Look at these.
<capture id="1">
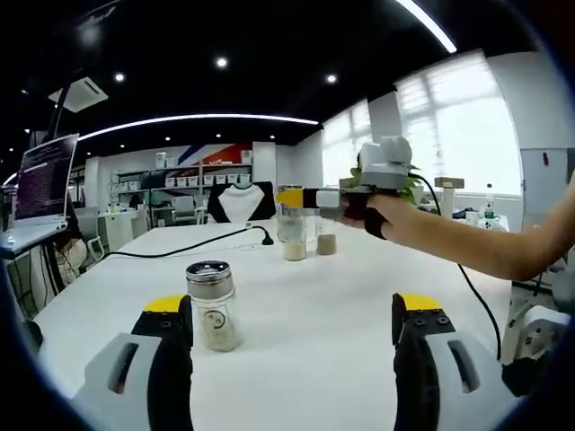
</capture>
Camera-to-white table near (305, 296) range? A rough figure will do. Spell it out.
Twenty-seven centimetres
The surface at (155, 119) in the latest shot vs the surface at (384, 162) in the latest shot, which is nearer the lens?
The surface at (384, 162) in the latest shot
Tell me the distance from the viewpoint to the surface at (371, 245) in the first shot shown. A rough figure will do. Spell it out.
Fifty-three centimetres
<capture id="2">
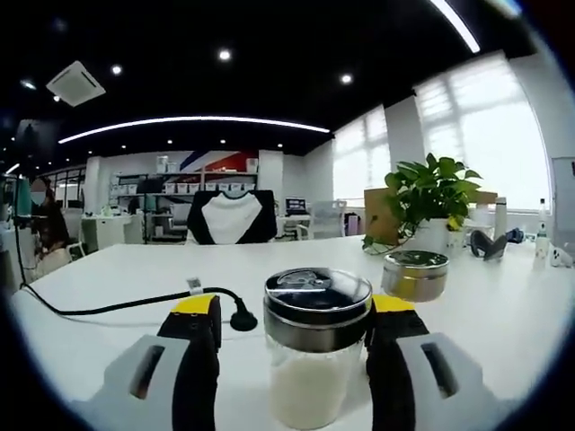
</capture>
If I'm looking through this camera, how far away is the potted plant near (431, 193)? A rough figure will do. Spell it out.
Fifty centimetres
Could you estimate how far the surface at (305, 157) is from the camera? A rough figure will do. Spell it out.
Five hundred fifty-four centimetres
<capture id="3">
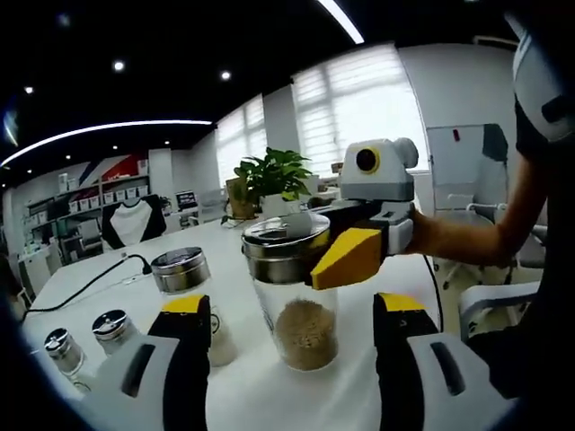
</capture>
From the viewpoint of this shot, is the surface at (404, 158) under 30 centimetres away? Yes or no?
Yes
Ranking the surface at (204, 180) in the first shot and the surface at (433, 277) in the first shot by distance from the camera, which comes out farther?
The surface at (204, 180) in the first shot
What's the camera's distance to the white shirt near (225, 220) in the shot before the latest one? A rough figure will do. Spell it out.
Ninety centimetres
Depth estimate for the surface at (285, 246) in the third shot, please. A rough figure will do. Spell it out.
Nine centimetres
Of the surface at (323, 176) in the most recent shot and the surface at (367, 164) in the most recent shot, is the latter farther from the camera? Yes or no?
No
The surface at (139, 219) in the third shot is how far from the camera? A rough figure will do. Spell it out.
Eighty-seven centimetres
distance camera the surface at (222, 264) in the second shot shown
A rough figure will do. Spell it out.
Fifty centimetres
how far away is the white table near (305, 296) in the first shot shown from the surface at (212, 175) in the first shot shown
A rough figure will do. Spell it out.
Five hundred six centimetres
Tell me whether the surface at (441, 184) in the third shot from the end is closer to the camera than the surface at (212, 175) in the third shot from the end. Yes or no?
Yes
